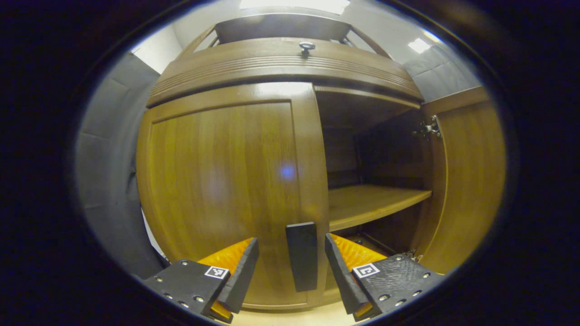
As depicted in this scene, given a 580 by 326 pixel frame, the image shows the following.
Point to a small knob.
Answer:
[306,47]

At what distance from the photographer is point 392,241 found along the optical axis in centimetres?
32.1

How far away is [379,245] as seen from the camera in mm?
355

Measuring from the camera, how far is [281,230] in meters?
0.157

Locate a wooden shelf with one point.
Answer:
(371,203)

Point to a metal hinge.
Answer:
[428,130]

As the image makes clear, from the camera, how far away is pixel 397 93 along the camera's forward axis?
8.71 inches

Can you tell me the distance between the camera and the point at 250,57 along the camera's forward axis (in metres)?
0.174
